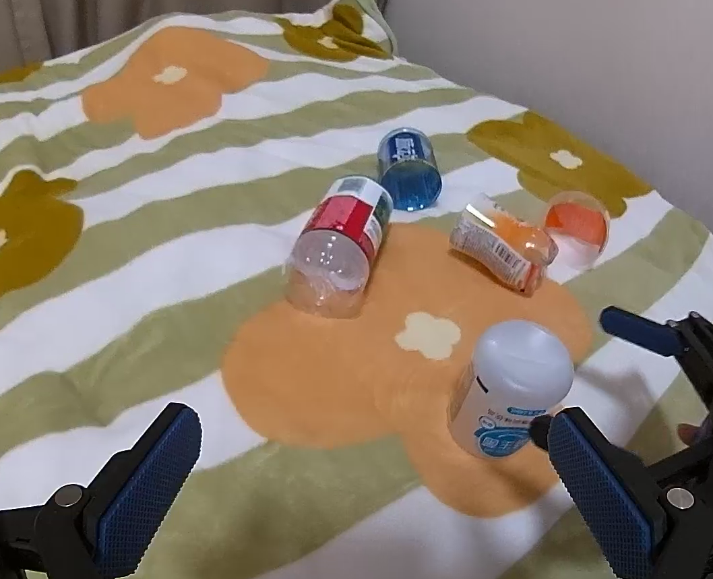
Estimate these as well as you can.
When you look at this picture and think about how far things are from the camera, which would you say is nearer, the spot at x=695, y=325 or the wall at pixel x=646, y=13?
spot at x=695, y=325
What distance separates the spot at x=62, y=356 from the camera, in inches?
10
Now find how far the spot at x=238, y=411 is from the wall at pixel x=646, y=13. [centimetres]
82
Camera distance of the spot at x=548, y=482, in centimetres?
21
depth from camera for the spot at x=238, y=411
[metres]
0.24
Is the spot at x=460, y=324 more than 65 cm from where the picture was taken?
No
